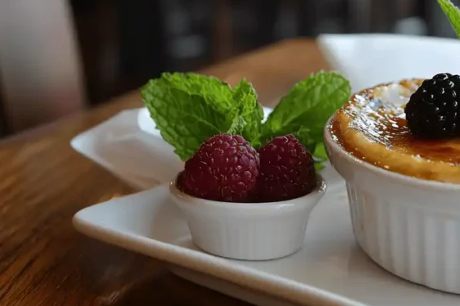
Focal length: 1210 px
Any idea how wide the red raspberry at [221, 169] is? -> about 2.4 centimetres
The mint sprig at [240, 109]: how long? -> about 6.4 centimetres
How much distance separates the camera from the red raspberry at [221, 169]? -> about 33.7 centimetres
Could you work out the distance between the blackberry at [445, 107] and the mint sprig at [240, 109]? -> about 6.6 centimetres
